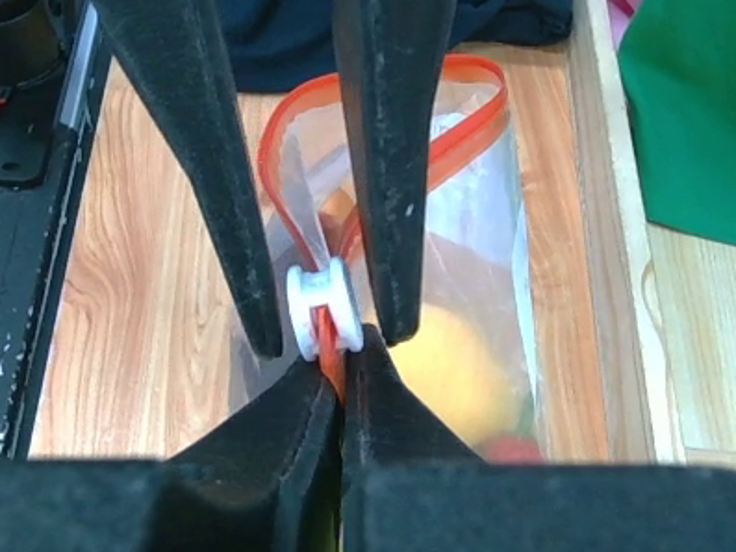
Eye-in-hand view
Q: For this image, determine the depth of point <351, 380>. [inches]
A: 4.4 inches, roughly.
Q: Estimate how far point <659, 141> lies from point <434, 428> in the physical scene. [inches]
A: About 18.4 inches.
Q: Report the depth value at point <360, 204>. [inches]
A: Point <360, 204> sits about 4.9 inches away.
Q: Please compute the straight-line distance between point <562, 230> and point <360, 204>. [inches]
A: ~15.3 inches
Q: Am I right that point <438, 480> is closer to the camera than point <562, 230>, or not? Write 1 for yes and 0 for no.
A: 1
